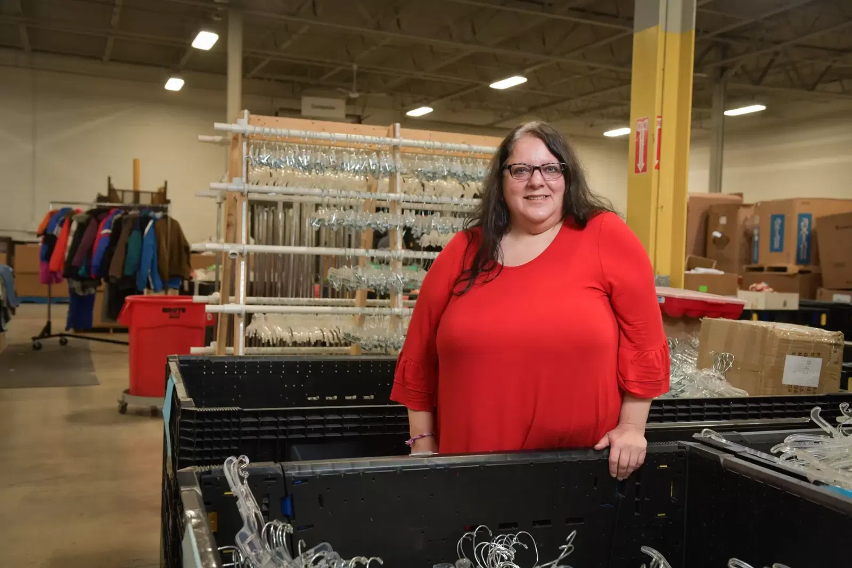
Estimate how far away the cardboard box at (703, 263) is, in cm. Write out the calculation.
Endpoints: (686, 263), (716, 262)
Real size ≈ 29.0 cm
Size in the image = √((716 − 686)² + (263 − 262)²) = 30 px
Focal length ≈ 710 px
Distance from the camera = focal length × real size / size in the image = 710 × 29.0 / 30 = 686.3 cm
